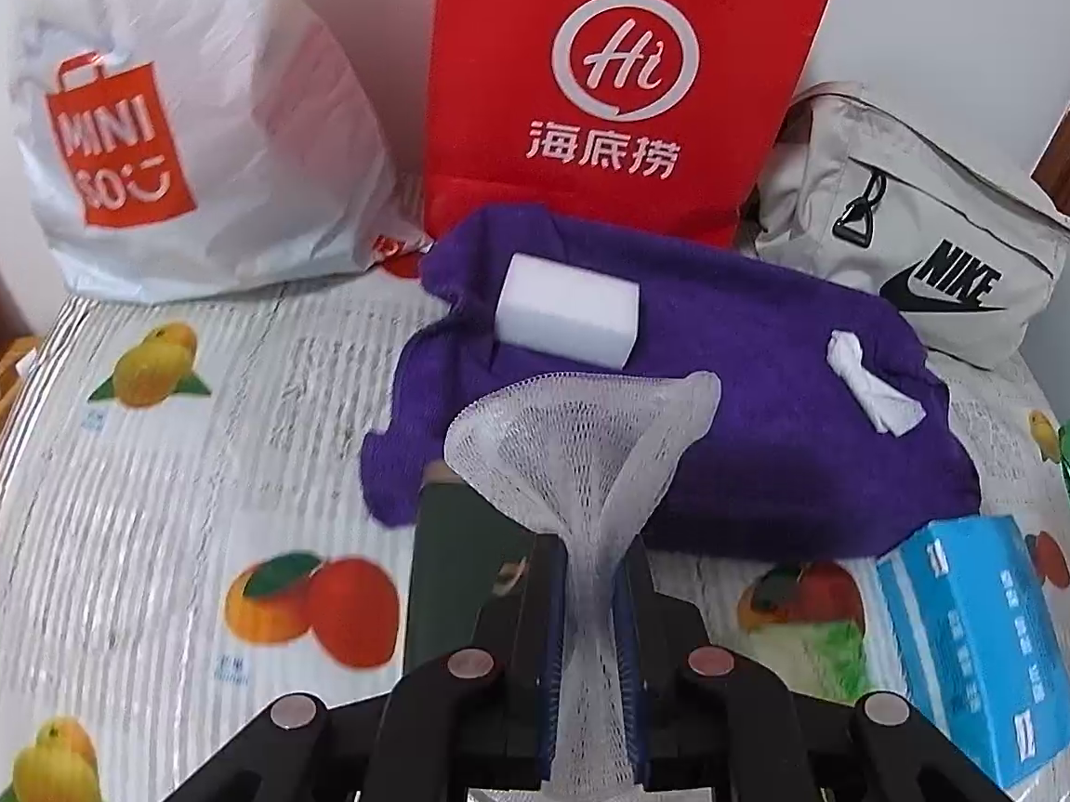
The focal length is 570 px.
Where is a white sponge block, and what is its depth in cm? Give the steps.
Position in the image: (566, 310)
Opposite edges: (500, 294), (637, 331)
Size in the image = sqrt((637 - 500)^2 + (331 - 294)^2) = 142 px
Real size ≈ 8.1 cm
Distance from the camera = focal length * real size / size in the image = 570 * 8.1 / 142 = 32.5 cm
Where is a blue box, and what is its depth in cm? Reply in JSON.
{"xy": [976, 643], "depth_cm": 22.0}
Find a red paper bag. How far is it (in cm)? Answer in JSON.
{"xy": [621, 69], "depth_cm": 29.4}
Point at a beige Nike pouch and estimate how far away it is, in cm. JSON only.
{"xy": [918, 245], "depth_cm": 38.7}
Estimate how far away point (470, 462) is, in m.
0.137
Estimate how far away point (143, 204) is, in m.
0.217
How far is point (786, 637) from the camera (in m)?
0.238
